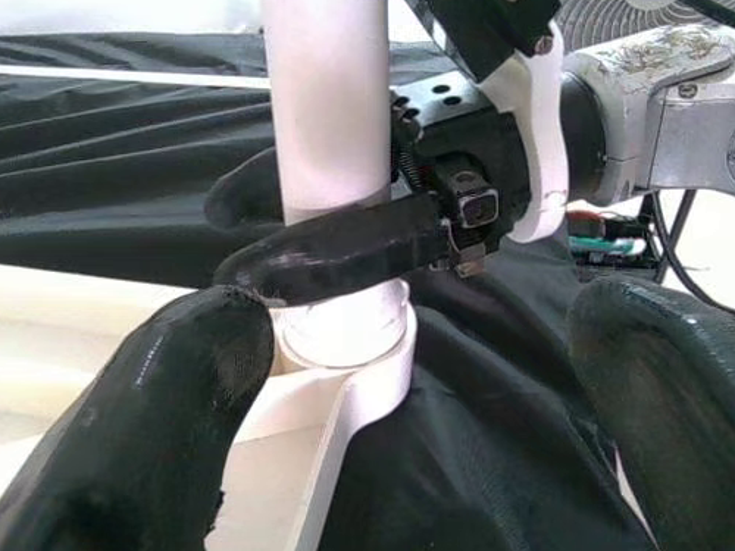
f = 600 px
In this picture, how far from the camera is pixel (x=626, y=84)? 188 millimeters.
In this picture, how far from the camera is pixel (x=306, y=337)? 224 millimeters.
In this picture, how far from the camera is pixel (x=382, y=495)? 234 millimeters.
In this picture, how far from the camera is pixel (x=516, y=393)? 273 millimeters.
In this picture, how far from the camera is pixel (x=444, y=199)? 175 millimeters.
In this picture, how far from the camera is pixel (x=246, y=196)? 223 millimeters.
